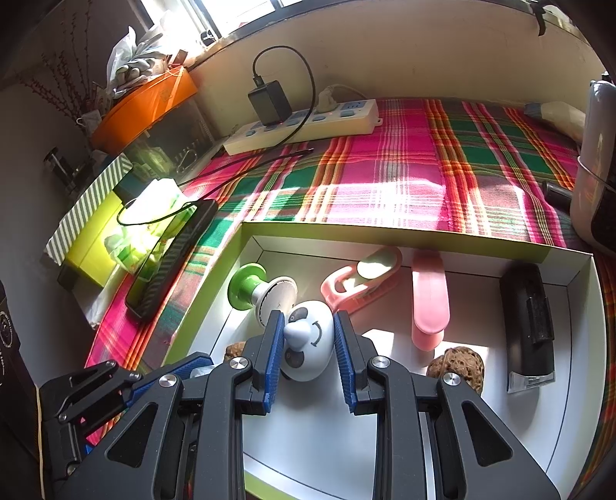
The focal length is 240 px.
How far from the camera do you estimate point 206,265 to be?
21.1 centimetres

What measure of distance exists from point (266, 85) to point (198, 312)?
31.4 cm

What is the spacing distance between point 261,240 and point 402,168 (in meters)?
0.143

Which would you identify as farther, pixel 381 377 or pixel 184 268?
pixel 184 268

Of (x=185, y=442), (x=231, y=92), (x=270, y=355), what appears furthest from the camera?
(x=231, y=92)

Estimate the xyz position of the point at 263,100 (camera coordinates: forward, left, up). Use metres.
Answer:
(0.288, 0.063, 0.230)

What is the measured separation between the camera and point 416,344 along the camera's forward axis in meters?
0.105

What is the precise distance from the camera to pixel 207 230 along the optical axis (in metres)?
0.248

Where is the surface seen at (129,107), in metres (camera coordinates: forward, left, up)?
(0.254, 0.298, 0.254)

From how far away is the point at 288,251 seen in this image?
0.176 m

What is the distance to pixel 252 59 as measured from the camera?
0.318 m

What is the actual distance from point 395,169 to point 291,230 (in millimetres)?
119

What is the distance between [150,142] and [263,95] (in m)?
0.238

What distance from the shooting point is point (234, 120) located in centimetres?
44.3

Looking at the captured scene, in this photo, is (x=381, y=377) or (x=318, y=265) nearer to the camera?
(x=381, y=377)

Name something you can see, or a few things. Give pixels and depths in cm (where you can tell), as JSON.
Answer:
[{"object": "white panda-face egg toy", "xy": [308, 340], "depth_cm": 11.1}, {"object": "black clip", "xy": [528, 323]}]

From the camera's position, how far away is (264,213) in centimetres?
22.7

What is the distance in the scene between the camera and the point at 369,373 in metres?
0.076
